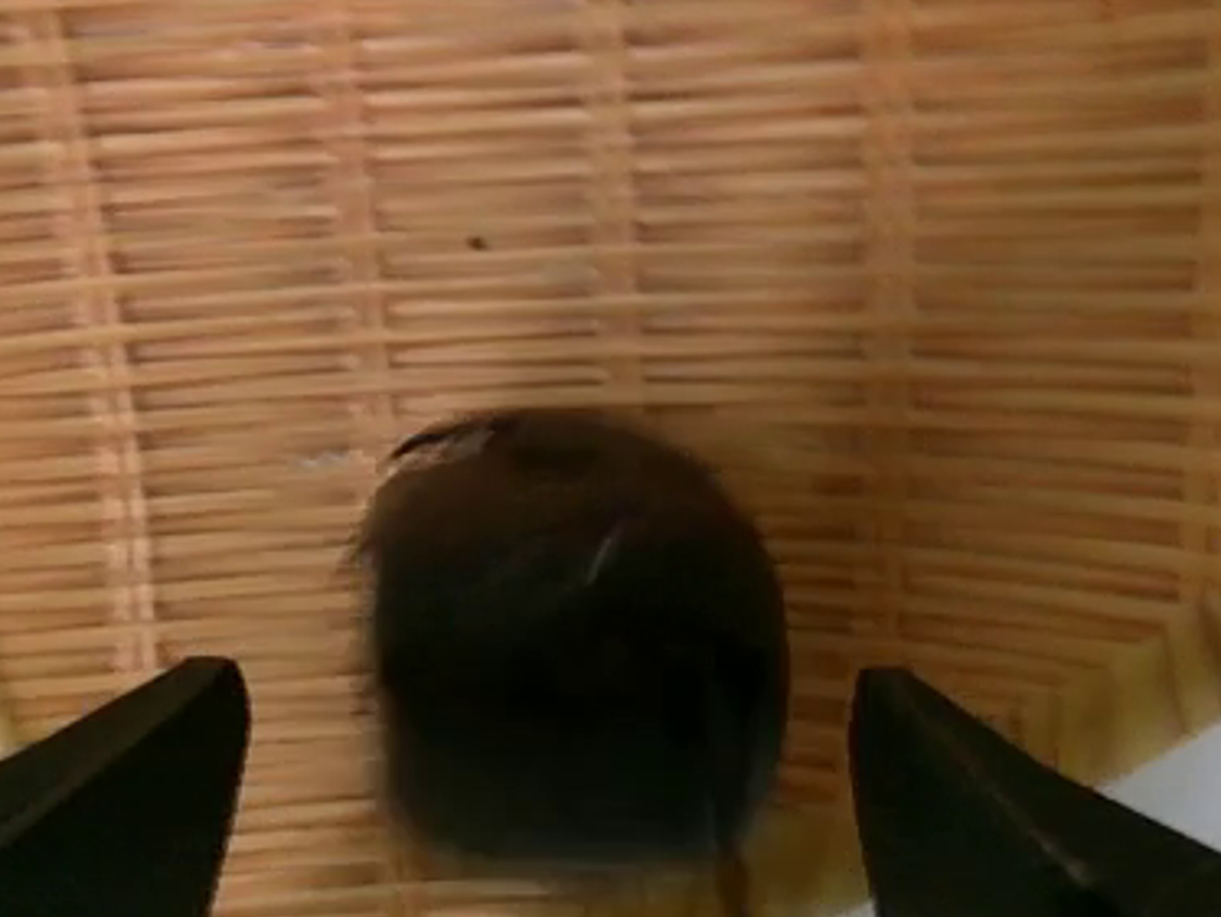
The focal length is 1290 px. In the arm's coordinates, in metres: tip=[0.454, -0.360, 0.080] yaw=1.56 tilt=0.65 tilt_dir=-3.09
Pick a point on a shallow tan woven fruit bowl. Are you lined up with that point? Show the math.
Shallow tan woven fruit bowl: at (1121, 292)
Where the gripper would land, going straight down: (539, 694)
Error right in the picture: about 0.072 m
Error up in the picture: about 0.045 m
Picture right, in the arm's axes = (cos(yaw), sin(yaw)) = (cos(1.56), sin(1.56)) = (0.011, 1.000)
Picture up, in the arm's axes = (-sin(yaw), cos(yaw)) = (-1.000, 0.011)
Move = error right * picture right + error up * picture up = 0.072 * (0.011, 1.000) + 0.045 * (-1.000, 0.011) = (-0.044, 0.072) m
Target = tip + move = (0.454, -0.360) + (-0.044, 0.072) = (0.410, -0.288) m
Length of the move = sqrt((-0.044)^2 + 0.072^2) = 0.084 m
Lined up (within 0.02 m)? 0.084 >= 0.02, so no
